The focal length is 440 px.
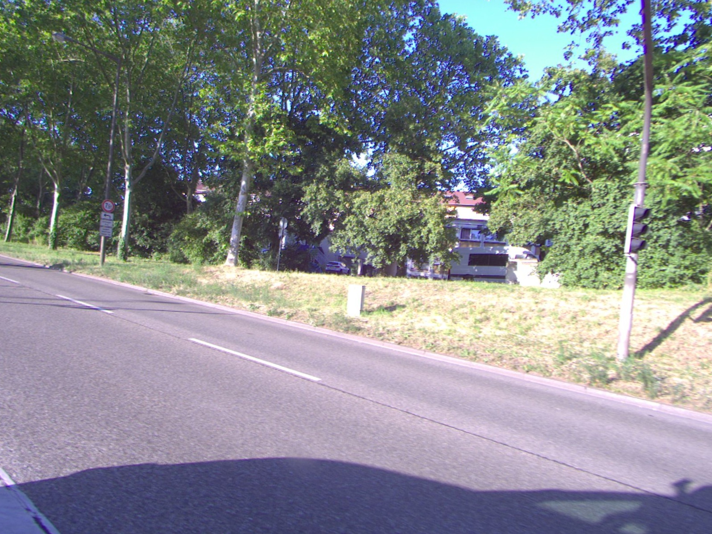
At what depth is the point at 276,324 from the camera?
11.3m

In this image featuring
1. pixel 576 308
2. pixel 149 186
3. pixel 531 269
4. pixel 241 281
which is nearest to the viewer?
pixel 576 308

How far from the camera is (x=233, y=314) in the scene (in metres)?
12.2

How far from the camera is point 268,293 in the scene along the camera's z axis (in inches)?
598

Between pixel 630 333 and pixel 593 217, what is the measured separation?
8897 mm

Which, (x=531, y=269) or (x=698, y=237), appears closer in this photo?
(x=698, y=237)

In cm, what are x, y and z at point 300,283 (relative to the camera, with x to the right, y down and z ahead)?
(-212, 61, 1642)

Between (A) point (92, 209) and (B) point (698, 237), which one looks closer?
(B) point (698, 237)

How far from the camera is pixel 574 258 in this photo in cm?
1801

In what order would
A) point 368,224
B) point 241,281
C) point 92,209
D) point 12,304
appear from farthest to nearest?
1. point 92,209
2. point 368,224
3. point 241,281
4. point 12,304

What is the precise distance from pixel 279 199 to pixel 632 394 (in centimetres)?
2031

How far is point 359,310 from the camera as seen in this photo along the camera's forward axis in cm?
1210

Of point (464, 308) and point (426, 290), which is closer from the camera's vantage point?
point (464, 308)

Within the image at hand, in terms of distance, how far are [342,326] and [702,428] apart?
6.74 m

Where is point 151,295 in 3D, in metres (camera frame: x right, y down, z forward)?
(-7.14, 0.95, 15.02)

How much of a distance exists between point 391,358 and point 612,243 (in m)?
12.3

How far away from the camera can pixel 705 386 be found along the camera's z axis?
24.2ft

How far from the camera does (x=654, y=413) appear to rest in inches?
265

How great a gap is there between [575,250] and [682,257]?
3.40 m

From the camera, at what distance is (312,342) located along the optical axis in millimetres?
9181

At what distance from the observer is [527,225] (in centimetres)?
2497

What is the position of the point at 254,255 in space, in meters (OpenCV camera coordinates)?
(-7.61, -0.81, 32.41)

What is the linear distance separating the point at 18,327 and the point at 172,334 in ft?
7.70
